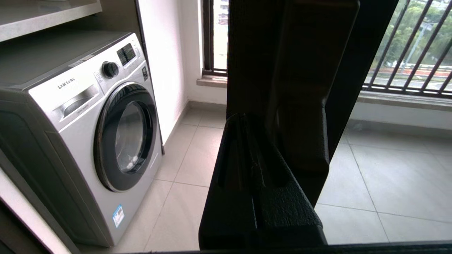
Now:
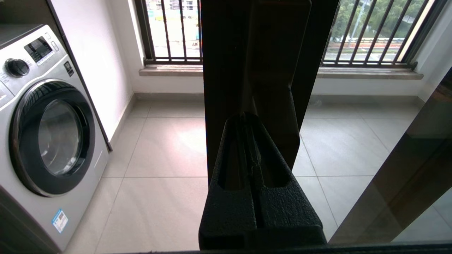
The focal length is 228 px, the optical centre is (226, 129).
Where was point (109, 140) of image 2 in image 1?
[163, 144]
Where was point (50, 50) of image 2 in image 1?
[134, 55]
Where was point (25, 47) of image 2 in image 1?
[117, 52]
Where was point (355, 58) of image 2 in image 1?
[426, 87]
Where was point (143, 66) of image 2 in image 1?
[201, 76]
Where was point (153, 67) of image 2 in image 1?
[209, 77]
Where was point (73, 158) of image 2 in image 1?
[136, 157]
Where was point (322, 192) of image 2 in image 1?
[383, 231]
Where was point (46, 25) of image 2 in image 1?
[134, 33]
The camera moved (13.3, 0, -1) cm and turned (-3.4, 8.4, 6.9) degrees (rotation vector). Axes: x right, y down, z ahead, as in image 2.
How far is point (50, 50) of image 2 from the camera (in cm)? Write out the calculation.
In image 1: (134, 55)
Lens distortion: small
Without the rotation = (134, 55) rotated by (3.4, -8.4, -6.9) degrees = (80, 48)
Shift in x = 80 - 50 = 30 px
Pixels from centre = 80 - 226 = -146 px
Depth = (focal length · move right - pixels from centre · move ahead) / shift = (228 · 13.3 - (-146) · (-1)) / 30 = (3032.4 - 146) / 30 = 2886.4 / 30 = 96.2 cm
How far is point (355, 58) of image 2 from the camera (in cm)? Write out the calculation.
In image 1: (426, 87)
Lens distortion: too large to triangulate
Depth ≈ 199.7 cm
